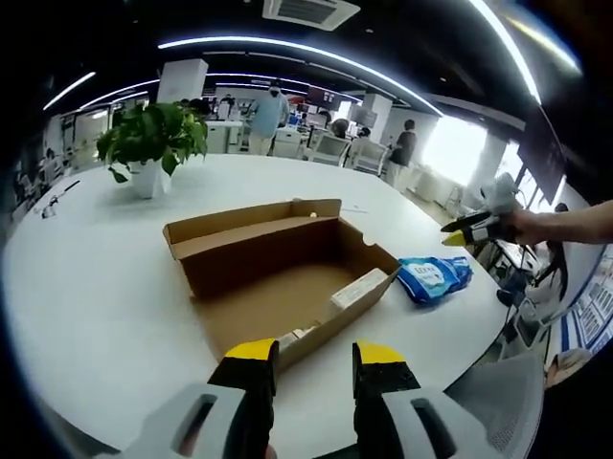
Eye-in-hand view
> Please report how much more distance separates the camera from the spot at (x=382, y=175) than from the plain brown shoe box at pixel (x=278, y=273). (Unit: millimetres) Roughly is fine. Return JSON.
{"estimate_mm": 2896}
> Which has the lower depth value, the spot at (x=192, y=304) or the spot at (x=425, y=230)? Return JSON.
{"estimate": "spot at (x=192, y=304)"}
> So is the spot at (x=444, y=108) further from the camera than 2100 mm, would you say? Return JSON.
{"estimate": true}
> Range to the spot at (x=266, y=400), in millimetres? Roughly is fine. Return JSON.
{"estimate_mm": 62}
> is the spot at (x=353, y=199) more distant from the lens than the spot at (x=377, y=328)
Return JSON.
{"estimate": true}
> What's the spatial distance between the plain brown shoe box at pixel (x=278, y=273) and the spot at (x=266, y=400), in millimetres? Roughly is fine. Return JSON.
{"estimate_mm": 288}
> Compute the norm of the vector from the spot at (x=353, y=199) to the spot at (x=444, y=108). (Unit: millimetres) Roughly is fine. Return JSON.
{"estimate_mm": 4985}
